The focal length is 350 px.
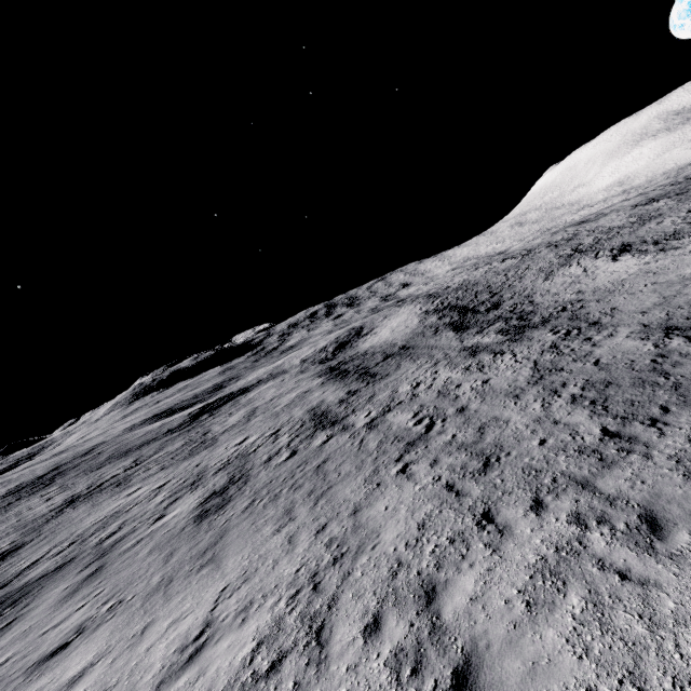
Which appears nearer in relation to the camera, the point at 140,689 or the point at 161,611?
the point at 140,689

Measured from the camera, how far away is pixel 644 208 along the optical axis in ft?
179

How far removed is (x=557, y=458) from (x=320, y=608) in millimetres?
6650

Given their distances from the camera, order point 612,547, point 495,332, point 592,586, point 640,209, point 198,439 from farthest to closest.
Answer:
point 640,209 → point 198,439 → point 495,332 → point 612,547 → point 592,586

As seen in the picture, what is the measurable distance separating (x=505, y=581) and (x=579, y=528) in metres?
1.75

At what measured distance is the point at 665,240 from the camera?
34.9 metres

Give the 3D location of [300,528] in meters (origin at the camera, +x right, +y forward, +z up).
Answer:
(-1.39, 10.73, -5.68)

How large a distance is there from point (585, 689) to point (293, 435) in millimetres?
18751

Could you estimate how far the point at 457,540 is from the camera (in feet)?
24.1

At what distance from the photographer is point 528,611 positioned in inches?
203

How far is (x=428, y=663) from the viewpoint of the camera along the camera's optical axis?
5.03 metres

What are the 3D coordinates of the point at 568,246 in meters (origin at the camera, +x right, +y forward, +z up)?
(34.02, 52.72, 15.07)

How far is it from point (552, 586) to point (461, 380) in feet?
45.8

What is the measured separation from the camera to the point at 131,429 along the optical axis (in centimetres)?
6612

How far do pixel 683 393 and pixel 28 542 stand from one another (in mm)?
34131

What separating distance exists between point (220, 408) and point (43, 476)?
22311 millimetres

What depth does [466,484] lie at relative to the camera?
9.27 meters

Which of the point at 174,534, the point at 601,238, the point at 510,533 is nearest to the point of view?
the point at 510,533

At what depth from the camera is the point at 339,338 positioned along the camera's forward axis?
6397cm

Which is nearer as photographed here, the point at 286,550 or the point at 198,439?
the point at 286,550

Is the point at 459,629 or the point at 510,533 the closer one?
the point at 459,629

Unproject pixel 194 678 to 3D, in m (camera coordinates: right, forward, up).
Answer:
(-2.89, 6.64, -6.40)

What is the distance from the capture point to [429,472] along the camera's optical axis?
35.4 feet
